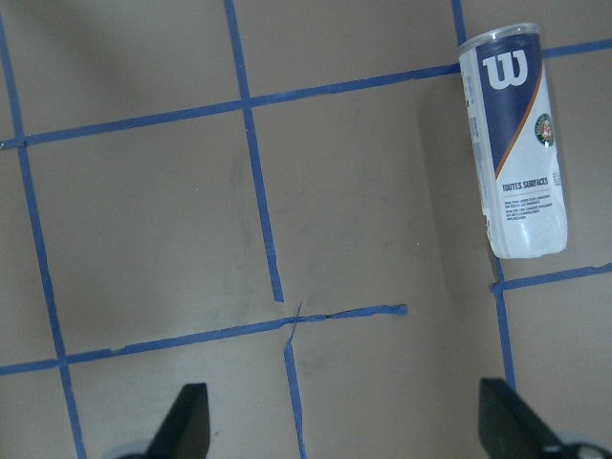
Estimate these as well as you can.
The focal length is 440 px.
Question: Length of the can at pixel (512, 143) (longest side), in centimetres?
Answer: 21.7

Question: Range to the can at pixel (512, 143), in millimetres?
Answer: 414

